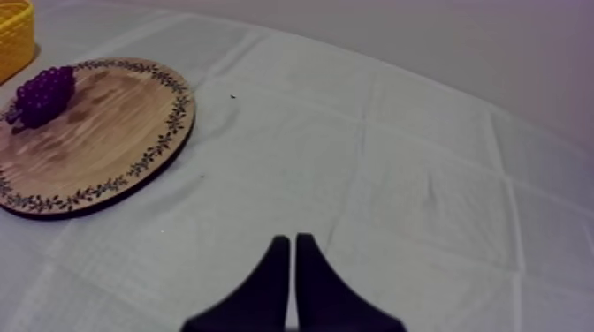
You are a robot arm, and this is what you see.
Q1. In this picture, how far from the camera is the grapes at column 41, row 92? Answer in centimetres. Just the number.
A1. 30.4

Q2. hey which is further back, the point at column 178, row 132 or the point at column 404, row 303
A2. point at column 178, row 132

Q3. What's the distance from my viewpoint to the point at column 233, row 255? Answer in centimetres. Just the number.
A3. 27.9

